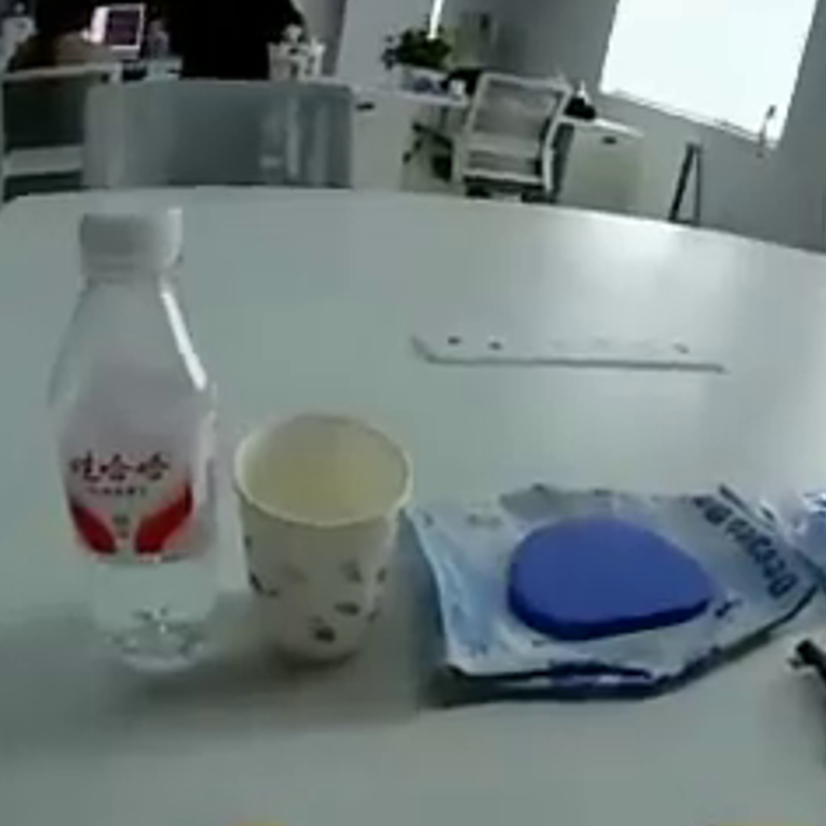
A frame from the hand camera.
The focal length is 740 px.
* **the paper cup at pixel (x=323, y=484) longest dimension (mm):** 96
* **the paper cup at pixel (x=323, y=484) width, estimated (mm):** 52
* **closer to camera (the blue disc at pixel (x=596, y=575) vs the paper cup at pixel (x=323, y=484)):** paper cup
